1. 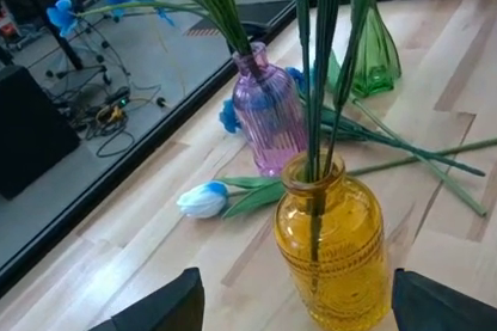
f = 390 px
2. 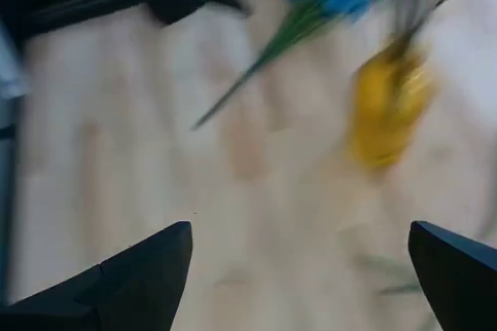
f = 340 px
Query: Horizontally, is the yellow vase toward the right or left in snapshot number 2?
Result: right
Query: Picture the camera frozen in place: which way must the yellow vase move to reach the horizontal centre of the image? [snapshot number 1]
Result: left
